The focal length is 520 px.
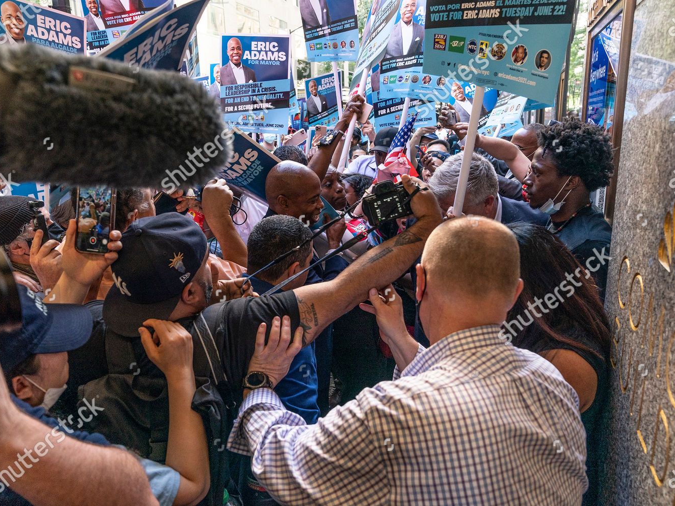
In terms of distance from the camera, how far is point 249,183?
355 centimetres

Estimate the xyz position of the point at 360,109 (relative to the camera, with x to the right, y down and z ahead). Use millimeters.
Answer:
(219, -1386, 5018)

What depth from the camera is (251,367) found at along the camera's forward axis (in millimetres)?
1803

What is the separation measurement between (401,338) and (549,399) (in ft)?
2.41

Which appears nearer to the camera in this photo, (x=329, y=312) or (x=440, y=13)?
(x=329, y=312)

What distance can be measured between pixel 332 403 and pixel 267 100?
419 centimetres

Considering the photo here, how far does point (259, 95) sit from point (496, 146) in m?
3.46

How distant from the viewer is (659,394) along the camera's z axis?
1.42m

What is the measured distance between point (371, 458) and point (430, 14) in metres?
2.23

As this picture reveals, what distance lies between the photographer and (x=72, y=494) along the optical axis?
1123mm

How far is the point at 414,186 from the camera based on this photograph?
214 centimetres

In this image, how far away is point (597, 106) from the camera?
3658 mm

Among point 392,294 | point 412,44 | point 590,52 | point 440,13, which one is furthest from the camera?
point 412,44

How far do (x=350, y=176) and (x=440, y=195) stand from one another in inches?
79.9

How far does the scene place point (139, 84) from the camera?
2.39ft

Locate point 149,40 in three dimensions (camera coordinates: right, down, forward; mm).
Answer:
(-673, -762, 1843)

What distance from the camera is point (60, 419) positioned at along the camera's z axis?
167 cm

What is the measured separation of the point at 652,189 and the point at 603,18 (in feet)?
7.30

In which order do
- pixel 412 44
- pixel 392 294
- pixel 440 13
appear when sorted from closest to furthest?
pixel 392 294
pixel 440 13
pixel 412 44

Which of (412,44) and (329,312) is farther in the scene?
(412,44)

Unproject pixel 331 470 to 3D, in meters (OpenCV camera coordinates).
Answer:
(-0.02, 0.56, 1.34)

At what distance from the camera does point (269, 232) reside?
2456 mm
